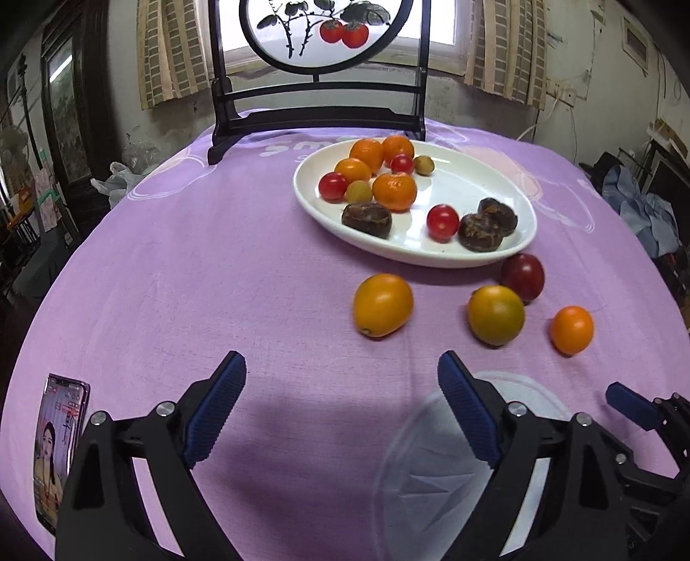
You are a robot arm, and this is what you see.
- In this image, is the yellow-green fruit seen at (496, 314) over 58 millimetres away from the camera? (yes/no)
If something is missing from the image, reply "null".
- yes
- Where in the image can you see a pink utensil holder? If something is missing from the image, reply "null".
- null
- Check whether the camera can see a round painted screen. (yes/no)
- yes
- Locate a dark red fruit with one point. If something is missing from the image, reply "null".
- (522, 271)
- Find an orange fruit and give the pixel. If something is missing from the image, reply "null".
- (382, 304)
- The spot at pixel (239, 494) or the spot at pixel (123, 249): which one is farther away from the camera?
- the spot at pixel (123, 249)
